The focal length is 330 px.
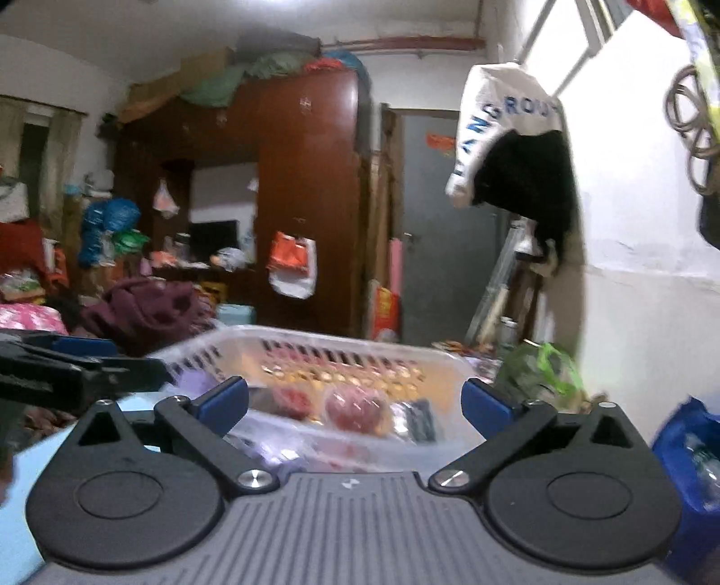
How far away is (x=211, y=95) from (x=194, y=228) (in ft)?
4.231

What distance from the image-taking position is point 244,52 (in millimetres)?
2315

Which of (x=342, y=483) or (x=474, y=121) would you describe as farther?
(x=474, y=121)

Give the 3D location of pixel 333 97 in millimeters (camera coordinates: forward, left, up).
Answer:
(2209, 167, 1535)

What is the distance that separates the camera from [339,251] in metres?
2.390

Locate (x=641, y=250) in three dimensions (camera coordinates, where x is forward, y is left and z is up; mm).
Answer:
(597, -706, 122)

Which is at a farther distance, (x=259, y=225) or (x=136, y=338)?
(x=259, y=225)

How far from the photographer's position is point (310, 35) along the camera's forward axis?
2.501 m

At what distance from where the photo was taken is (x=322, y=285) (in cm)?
245.3

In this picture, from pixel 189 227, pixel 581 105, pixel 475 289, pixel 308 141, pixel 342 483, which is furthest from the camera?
pixel 189 227

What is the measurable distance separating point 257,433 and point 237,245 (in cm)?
286.8

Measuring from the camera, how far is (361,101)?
2.337m

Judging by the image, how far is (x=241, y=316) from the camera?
2484 millimetres

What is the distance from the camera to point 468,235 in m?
2.514

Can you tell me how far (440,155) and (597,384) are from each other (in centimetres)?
216.4

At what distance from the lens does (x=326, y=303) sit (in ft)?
8.083

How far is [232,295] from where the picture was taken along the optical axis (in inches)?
105.60

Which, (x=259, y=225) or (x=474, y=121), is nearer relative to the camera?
(x=474, y=121)

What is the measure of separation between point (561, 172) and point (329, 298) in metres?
1.797

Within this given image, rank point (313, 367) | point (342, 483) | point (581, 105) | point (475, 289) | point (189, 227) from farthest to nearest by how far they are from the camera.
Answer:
1. point (189, 227)
2. point (475, 289)
3. point (581, 105)
4. point (313, 367)
5. point (342, 483)

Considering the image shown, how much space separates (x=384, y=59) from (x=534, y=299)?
2.641 m

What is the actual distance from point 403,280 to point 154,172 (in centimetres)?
257.5

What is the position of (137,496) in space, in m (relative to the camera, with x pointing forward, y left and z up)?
(0.042, 0.039, -0.035)
